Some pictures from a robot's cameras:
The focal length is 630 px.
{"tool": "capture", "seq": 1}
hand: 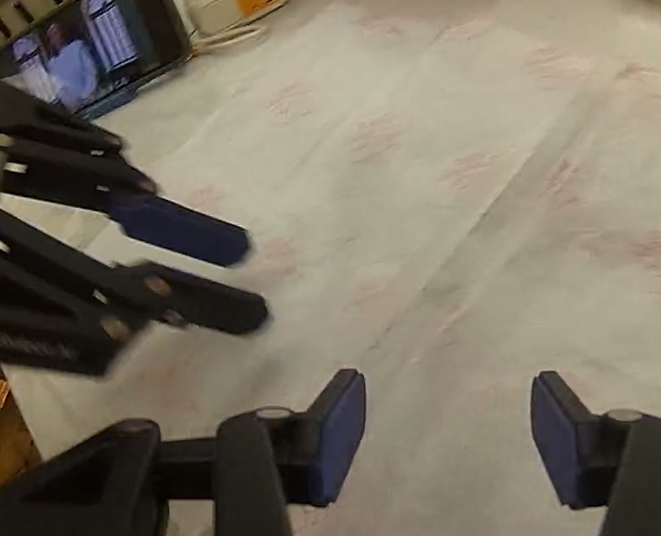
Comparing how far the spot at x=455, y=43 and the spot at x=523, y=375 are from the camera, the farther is the spot at x=455, y=43.
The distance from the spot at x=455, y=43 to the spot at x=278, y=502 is 0.291m.
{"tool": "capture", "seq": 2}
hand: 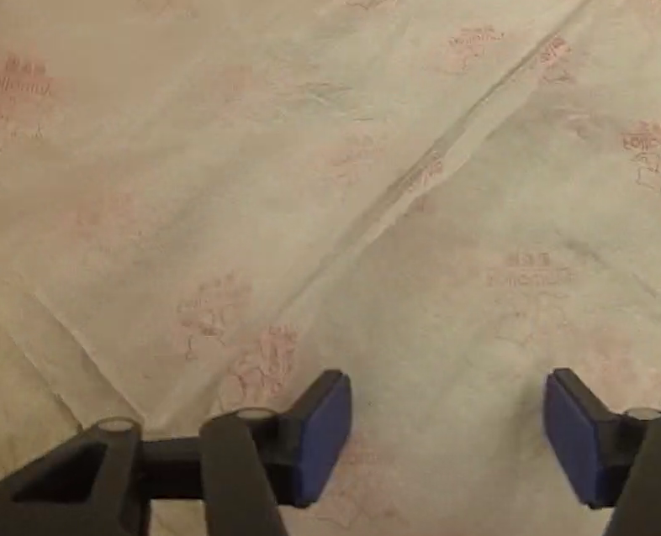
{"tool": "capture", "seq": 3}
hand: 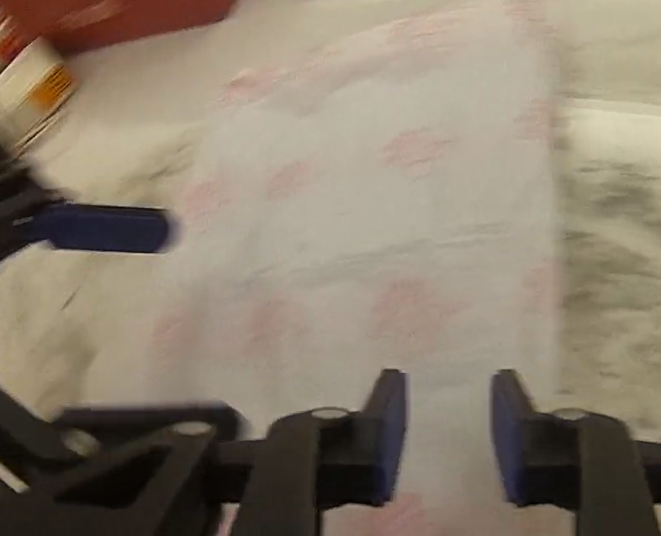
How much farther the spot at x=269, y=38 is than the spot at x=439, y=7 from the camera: 0.062m.
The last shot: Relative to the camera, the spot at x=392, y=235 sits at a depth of 0.241m.
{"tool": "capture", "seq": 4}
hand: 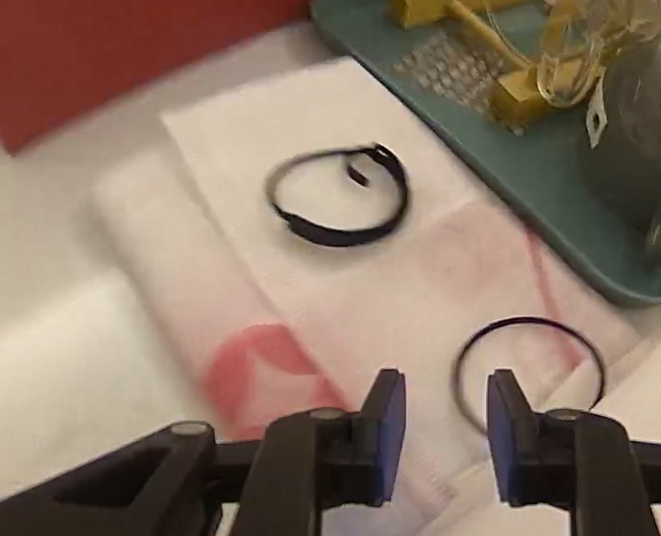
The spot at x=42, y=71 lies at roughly 0.254m from the camera.
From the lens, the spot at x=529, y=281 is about 0.227m away.
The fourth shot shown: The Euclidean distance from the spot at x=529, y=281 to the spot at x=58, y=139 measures 0.223m.
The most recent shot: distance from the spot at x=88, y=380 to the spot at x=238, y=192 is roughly 0.089m
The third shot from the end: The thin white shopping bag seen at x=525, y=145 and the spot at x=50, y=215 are 0.168m apart.
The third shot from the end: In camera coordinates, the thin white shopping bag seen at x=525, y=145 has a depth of 0.202m.
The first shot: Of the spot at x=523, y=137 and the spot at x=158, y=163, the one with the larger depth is the spot at x=158, y=163.
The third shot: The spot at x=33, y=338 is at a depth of 0.330m.
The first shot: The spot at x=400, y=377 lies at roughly 0.218m from the camera.
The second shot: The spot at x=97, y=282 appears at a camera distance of 0.202m.
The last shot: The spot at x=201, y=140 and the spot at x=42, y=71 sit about 0.091m from each other.
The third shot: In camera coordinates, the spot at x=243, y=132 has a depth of 0.323m.
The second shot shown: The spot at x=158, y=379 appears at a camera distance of 0.187m.
